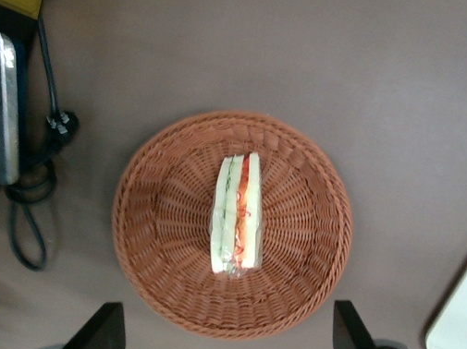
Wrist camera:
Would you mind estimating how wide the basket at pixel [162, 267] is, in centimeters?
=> 29.3 cm or so.
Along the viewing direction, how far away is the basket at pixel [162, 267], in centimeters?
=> Roughly 48.7 cm.
